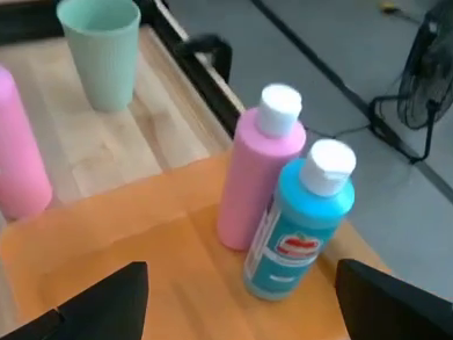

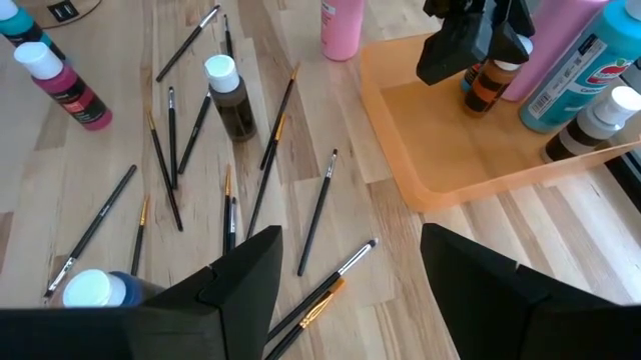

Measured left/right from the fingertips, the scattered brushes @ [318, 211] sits 0.02 m to the left.
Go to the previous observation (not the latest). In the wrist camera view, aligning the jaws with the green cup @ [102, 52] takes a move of 0.12 m to the left and 0.07 m up.
